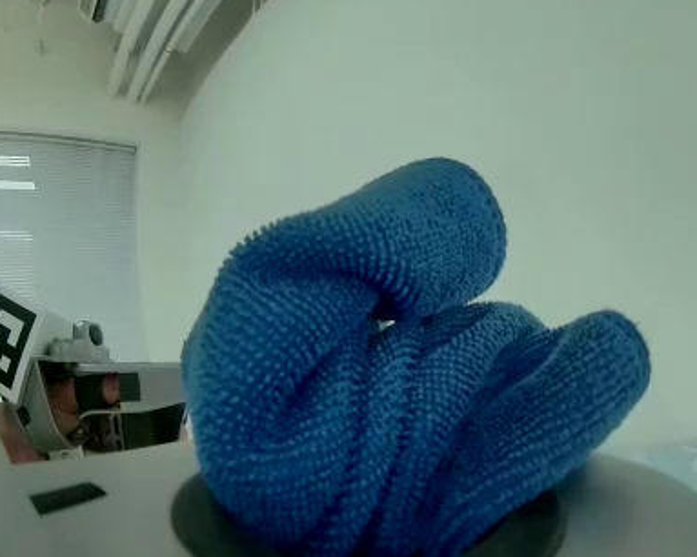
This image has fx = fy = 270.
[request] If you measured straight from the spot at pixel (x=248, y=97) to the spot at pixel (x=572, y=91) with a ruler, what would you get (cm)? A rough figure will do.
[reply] About 118 cm.
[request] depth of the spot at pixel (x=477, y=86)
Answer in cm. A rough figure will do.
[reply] About 46 cm.
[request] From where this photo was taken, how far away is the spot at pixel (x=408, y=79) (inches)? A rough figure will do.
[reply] About 22 in.
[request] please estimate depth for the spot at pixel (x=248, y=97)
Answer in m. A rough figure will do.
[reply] About 1.04 m.
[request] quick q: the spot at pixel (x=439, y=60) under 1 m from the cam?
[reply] Yes.
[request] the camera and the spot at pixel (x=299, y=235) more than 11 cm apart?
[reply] No.
